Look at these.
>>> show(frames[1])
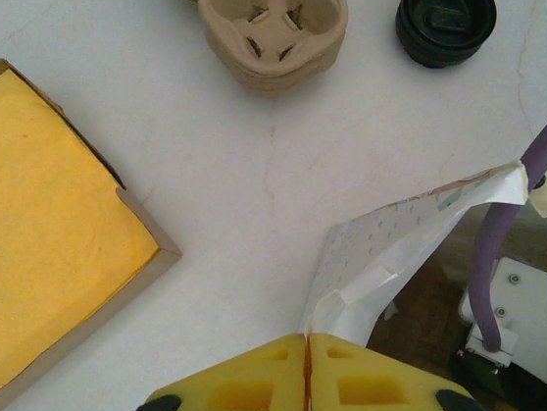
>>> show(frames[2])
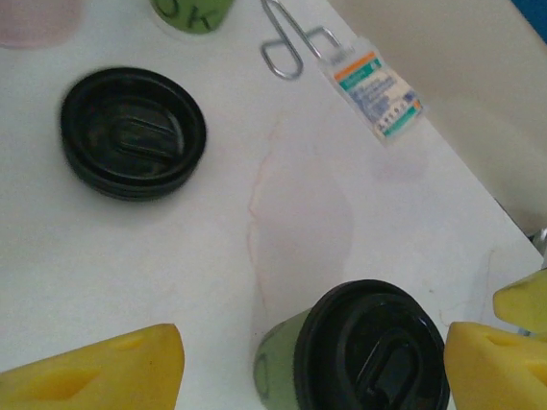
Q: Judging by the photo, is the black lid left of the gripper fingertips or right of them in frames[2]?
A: Left
